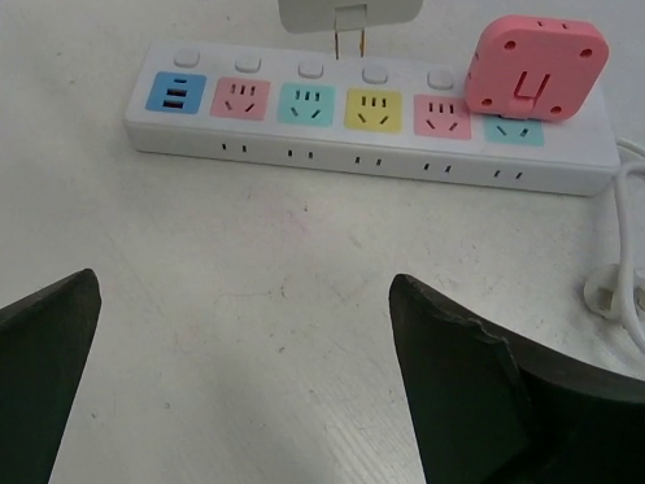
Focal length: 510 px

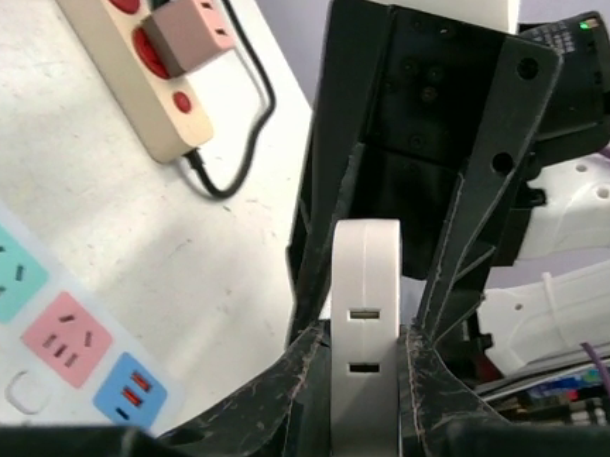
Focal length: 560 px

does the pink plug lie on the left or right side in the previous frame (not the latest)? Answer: right
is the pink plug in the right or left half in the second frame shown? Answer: left
